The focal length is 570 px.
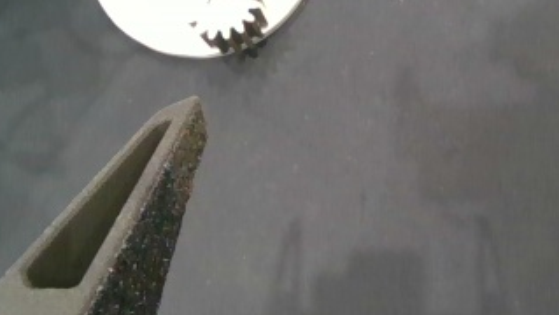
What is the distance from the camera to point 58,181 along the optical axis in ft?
1.15

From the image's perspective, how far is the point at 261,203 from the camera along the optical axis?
0.33 metres

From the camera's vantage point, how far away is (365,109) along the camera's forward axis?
0.32 metres

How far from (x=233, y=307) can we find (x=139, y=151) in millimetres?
224

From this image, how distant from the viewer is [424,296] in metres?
0.30

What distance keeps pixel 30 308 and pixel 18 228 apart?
295 mm

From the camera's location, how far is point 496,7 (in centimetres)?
31.8

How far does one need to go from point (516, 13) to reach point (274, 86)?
0.487 ft

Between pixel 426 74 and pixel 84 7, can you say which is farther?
pixel 84 7

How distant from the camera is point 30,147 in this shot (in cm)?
35.8

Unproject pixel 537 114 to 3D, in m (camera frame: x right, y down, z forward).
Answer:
(0.146, -0.024, 0.303)

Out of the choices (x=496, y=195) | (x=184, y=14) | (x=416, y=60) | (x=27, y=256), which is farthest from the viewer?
(x=184, y=14)

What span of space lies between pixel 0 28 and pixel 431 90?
0.27 metres

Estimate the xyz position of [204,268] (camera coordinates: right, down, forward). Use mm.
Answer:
(-40, 61, 326)

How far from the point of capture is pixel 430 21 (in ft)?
1.06

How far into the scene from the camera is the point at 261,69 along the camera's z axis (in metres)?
0.34

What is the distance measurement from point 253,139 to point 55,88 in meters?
0.12

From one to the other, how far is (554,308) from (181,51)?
0.836 ft

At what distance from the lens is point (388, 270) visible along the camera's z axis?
306mm

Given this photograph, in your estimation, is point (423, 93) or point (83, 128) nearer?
point (423, 93)

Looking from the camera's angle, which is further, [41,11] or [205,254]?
[41,11]

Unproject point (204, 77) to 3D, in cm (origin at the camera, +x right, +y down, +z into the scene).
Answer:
(-4.3, -4.7, 34.5)

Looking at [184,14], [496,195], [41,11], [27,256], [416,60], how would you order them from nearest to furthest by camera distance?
[27,256] → [496,195] → [416,60] → [184,14] → [41,11]
